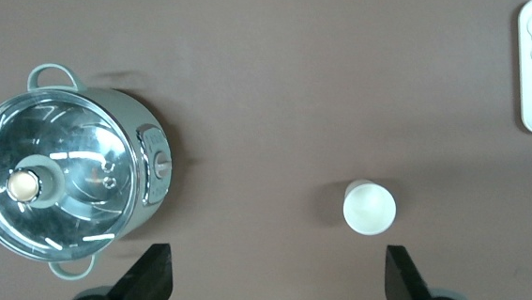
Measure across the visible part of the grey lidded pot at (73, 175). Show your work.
Physical size: about 26.8 cm
Edge pixels: (25, 255), (114, 90)
Apparent size = sqrt((114 - 25)^2 + (255 - 90)^2) = 187 px
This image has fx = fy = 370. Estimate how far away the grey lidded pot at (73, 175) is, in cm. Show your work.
Distance = focal length * physical size / apparent size = 370 * 26.8 / 187 = 53.0 cm
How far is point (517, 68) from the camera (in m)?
0.60
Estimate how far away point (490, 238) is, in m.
0.62
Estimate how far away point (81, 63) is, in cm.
62.0
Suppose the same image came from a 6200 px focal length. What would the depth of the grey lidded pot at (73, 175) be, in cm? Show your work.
Distance = focal length * physical size / apparent size = 6200 * 26.8 / 187 = 888.6 cm
